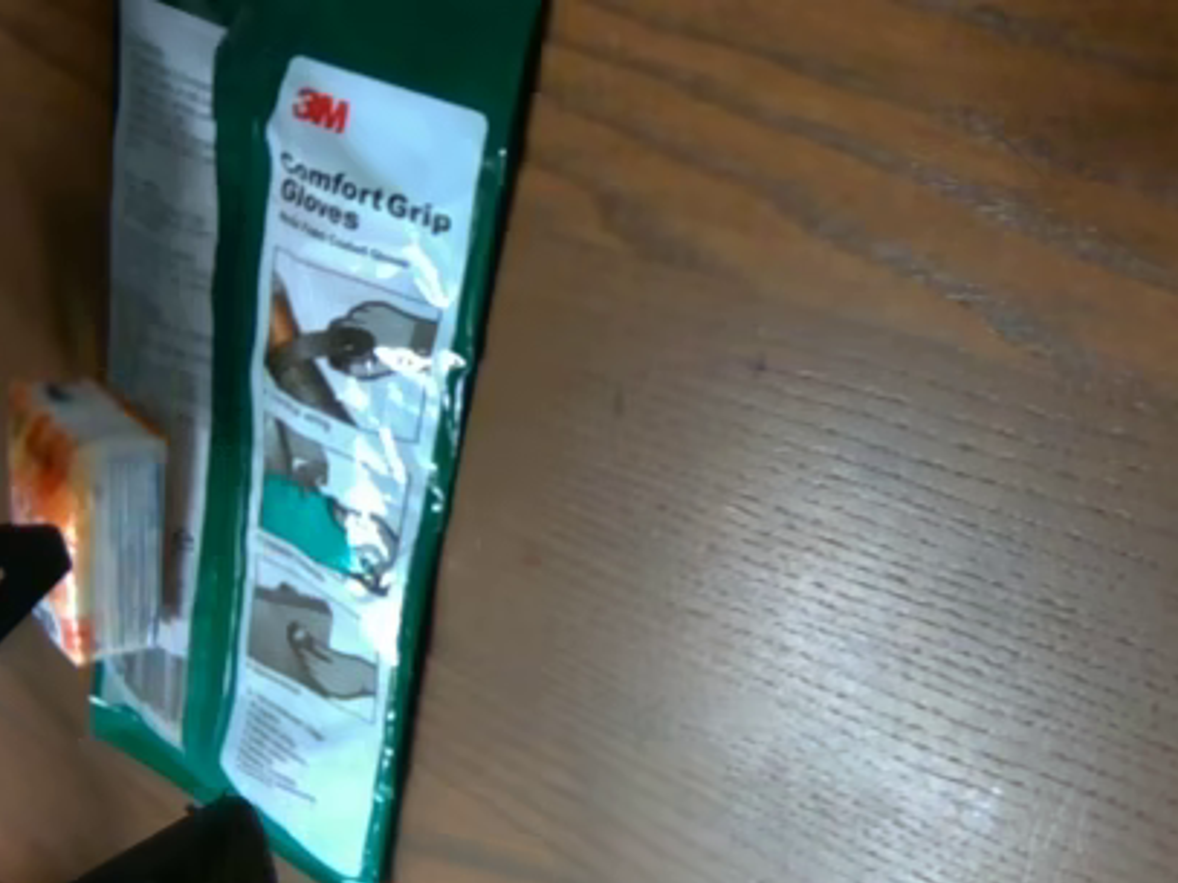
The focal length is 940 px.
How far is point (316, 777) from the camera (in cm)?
30.1
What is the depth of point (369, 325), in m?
0.240
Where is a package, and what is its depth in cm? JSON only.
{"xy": [85, 458], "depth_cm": 25.9}
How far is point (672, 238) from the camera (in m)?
0.213
